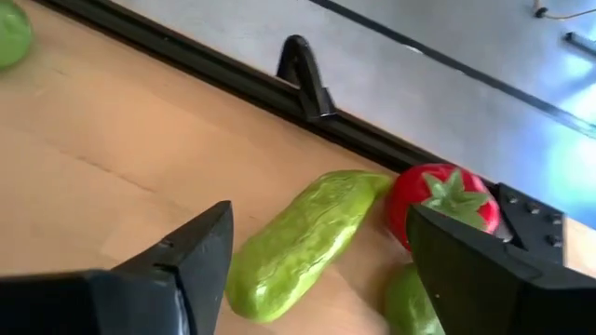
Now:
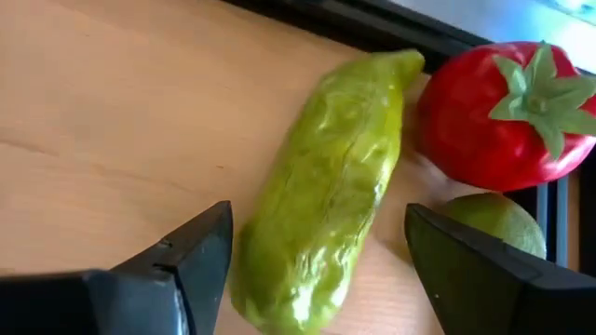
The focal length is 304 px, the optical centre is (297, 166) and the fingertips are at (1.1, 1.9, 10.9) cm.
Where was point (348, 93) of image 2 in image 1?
[334, 185]
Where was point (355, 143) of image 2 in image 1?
[327, 212]
